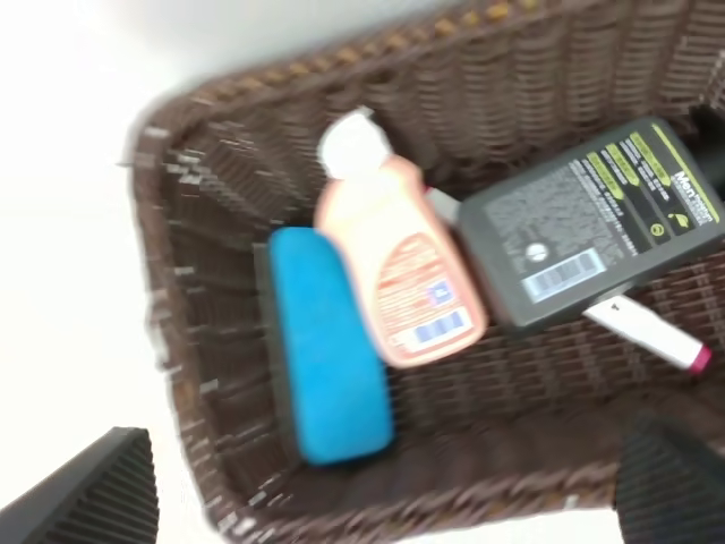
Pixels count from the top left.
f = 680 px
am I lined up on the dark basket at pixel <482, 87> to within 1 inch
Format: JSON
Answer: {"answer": false}
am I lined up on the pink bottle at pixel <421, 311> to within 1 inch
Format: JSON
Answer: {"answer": false}
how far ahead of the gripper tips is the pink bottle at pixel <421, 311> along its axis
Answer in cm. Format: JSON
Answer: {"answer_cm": 16.1}
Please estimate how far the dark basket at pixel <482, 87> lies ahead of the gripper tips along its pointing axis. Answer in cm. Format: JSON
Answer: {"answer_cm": 20.9}
